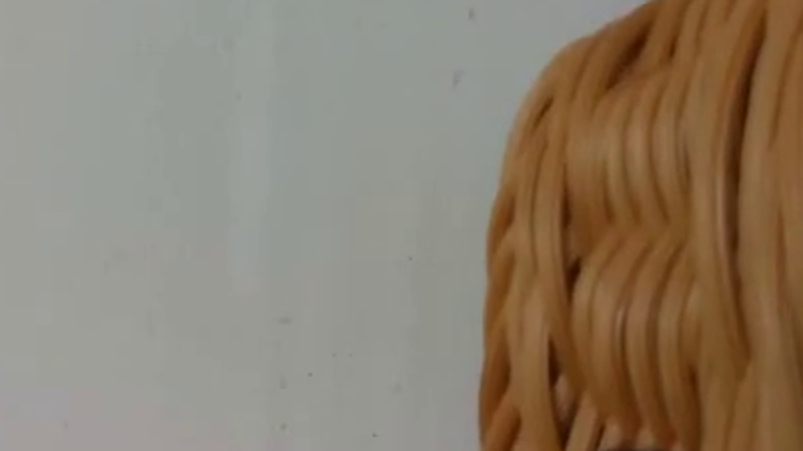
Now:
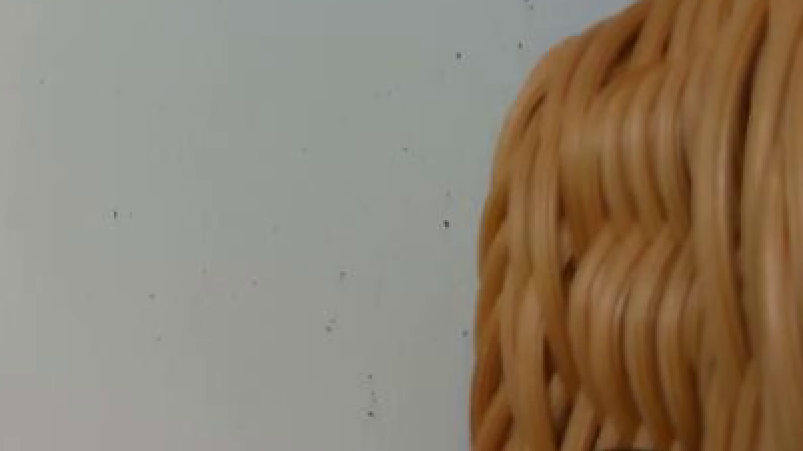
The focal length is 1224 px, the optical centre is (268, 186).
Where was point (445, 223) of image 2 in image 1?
out of view
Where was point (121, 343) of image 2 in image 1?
[192, 112]
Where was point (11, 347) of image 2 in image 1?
[56, 118]
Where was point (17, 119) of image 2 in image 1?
out of view
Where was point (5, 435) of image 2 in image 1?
[55, 223]
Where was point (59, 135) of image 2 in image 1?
out of view
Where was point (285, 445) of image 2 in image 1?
[400, 234]
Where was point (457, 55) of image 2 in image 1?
out of view
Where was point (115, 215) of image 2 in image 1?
out of view
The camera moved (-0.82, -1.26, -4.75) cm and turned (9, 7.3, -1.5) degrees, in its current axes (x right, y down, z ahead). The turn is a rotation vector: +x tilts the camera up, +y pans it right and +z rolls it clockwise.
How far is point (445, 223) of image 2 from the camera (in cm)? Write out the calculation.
In image 1: out of view, so can't triangulate
Estimated depth ≈ 27.5 cm
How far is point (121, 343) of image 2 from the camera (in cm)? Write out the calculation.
In image 1: (192, 112)
Lens distortion: small
Corrected for the turn = (192, 112) rotated by (-9, -7.3, 1.5) degrees = (32, 301)
Shift in x = 32 - 121 = -89 px
Pixels from centre = 32 - 268 = -236 px
Depth = (focal length × move right - pixels from centre × move ahead) / shift = (1224 × (-0.82) - (-236) × (-4.75)) / (-89) = (-1003.68 - 1121) / (-89) = -2124.68 / (-89) = 23.9 cm
